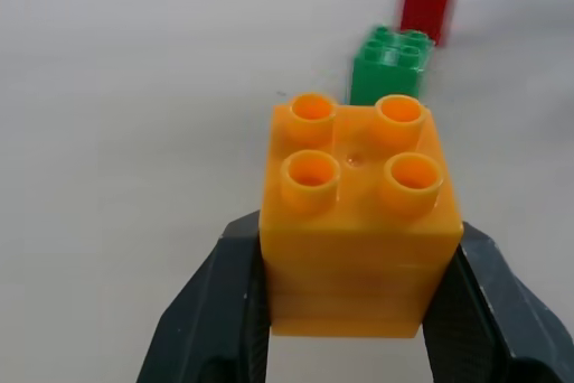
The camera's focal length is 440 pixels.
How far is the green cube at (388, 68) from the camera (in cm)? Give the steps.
Real size ≈ 3.5 cm
Opposite edges: (353, 63), (423, 73)
Size in pixels = √((423 − 353)² + (73 − 63)²) = 71 px
Depth = focal length × real size ÷ size in pixels = 440 × 3.5 ÷ 71 = 21.7 cm
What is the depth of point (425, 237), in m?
0.070
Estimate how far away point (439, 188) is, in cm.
6.8
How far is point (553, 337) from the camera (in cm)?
6.2
